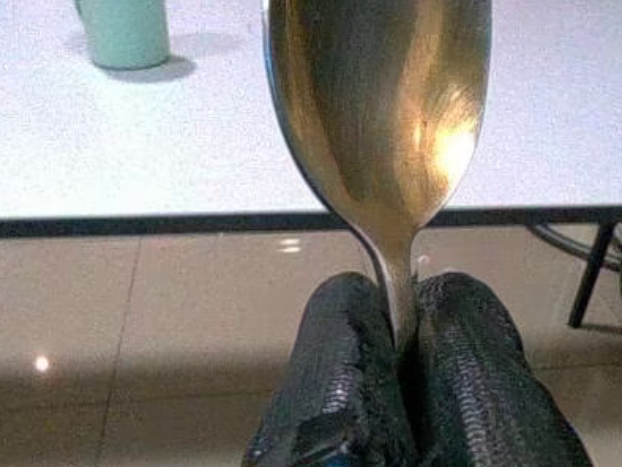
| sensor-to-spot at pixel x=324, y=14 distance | 100 mm |
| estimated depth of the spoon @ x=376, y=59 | 107 mm |
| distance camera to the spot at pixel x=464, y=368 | 68 mm |
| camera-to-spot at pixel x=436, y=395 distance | 67 mm |
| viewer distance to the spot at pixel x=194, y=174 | 428 mm |
